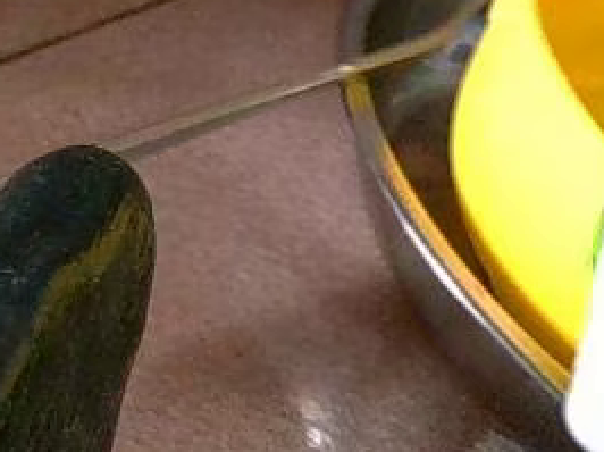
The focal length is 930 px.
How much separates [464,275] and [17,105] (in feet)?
0.284

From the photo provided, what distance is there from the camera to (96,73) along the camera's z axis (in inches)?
7.16

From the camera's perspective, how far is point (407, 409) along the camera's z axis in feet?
0.489

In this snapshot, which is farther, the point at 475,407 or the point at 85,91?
the point at 85,91

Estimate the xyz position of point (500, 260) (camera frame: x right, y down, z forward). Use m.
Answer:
(0.032, 0.006, 0.146)

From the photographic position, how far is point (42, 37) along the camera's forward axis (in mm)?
183

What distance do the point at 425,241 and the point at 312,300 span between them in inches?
1.12

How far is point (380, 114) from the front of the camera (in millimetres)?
178

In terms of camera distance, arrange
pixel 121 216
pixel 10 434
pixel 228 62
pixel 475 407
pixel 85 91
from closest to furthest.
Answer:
pixel 10 434 < pixel 121 216 < pixel 475 407 < pixel 85 91 < pixel 228 62

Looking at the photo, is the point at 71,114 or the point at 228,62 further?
the point at 228,62

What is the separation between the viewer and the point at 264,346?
0.497ft

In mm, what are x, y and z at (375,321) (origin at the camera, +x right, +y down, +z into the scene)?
(13, 17, 162)

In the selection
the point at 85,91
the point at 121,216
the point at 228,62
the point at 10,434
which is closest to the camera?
the point at 10,434

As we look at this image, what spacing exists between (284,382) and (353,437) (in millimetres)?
14

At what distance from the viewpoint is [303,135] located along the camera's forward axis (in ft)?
0.638

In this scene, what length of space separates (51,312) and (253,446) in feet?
0.231

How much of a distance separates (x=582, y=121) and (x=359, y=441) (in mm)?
59

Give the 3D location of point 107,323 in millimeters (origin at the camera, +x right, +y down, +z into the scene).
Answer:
(-17, 9, 86)

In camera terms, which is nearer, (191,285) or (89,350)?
(89,350)

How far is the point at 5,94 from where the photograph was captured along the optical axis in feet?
0.554

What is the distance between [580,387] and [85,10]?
14.4 cm

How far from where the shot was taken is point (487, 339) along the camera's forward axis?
0.136m

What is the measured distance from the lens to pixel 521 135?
0.461 ft
